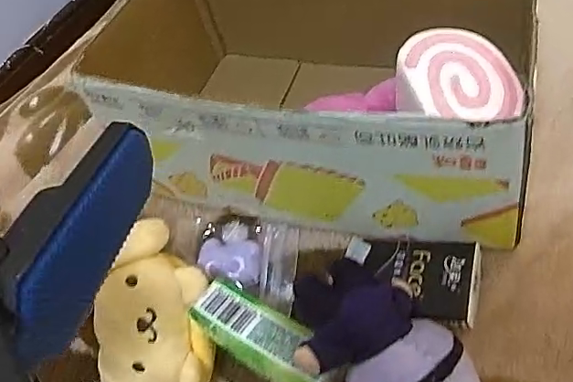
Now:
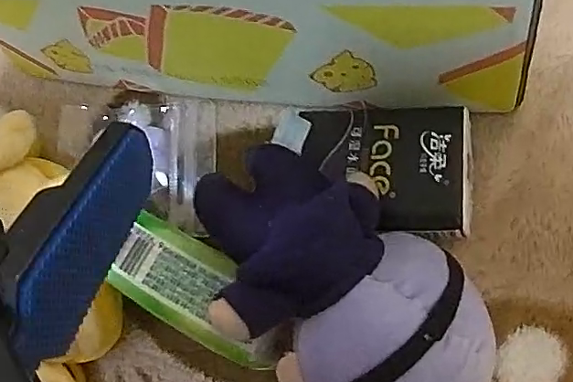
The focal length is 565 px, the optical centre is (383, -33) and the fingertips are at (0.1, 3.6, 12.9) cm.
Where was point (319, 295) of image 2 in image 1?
[365, 349]
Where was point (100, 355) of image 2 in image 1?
out of view
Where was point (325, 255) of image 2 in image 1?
[371, 323]
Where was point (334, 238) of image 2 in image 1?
[378, 314]
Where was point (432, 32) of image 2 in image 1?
[457, 193]
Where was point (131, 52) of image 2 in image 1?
[243, 187]
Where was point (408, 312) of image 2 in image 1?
[422, 363]
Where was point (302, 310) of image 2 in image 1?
[354, 358]
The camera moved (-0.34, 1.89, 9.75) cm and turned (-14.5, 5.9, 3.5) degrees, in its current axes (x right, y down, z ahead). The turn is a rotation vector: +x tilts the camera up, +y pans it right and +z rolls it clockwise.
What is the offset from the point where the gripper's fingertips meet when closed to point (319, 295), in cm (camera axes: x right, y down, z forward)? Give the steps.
In image 1: (365, 349)
Lens distortion: too large to triangulate
Depth ≈ 13.0 cm
Right of the camera ≈ -1.7 cm
Down from the camera ≈ 8.6 cm
From the fingertips = (right, down, depth) - fingertips = (-1.7, 8.6, 13.0) - (0.1, 3.6, 12.9) = (-1.8, 5.0, 0.1) cm
Between the fingers? no
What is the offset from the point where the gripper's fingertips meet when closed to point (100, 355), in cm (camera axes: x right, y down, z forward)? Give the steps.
In image 1: out of view, so can't triangulate
Depth ≈ 16.0 cm
Right of the camera ≈ -11.0 cm
Down from the camera ≈ 15.1 cm
From the fingertips = (right, down, depth) - fingertips = (-11.0, 15.1, 16.0) - (0.1, 3.6, 12.9) = (-11.1, 11.5, 3.1) cm
Between the fingers? no
